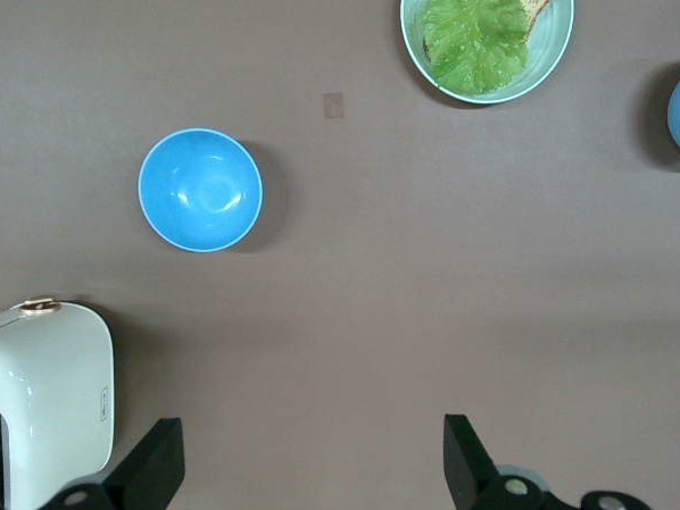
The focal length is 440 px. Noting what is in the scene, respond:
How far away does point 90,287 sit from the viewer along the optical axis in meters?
0.552

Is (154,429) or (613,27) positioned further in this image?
(613,27)

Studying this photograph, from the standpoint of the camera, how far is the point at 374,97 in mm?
527

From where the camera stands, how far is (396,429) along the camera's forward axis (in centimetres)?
59.4

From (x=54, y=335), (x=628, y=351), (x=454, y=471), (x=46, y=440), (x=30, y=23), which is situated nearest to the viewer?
(x=454, y=471)

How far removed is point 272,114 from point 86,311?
0.327 meters

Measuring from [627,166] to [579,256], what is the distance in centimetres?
12.6

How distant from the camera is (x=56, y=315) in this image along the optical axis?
49.7 cm

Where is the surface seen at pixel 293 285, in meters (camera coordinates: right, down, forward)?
(-0.058, 0.039, 0.559)

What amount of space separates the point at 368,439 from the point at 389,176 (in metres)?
0.351

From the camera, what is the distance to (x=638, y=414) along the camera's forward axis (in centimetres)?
60.1

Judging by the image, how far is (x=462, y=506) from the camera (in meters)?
0.121

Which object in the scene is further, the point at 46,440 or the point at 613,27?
the point at 613,27

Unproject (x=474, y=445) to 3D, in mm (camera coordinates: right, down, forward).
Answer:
(39, 55, 125)

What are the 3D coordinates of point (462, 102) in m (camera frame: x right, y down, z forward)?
(0.148, -0.184, 0.531)

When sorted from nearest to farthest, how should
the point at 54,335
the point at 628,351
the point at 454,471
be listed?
1. the point at 454,471
2. the point at 54,335
3. the point at 628,351

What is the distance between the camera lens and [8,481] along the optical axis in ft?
1.382

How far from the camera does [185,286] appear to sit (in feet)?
1.822

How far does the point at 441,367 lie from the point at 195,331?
32.5 cm

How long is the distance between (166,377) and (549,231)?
530 millimetres

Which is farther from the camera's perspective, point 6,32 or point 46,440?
point 6,32

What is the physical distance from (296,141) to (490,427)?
0.459 meters

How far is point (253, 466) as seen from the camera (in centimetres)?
59.6
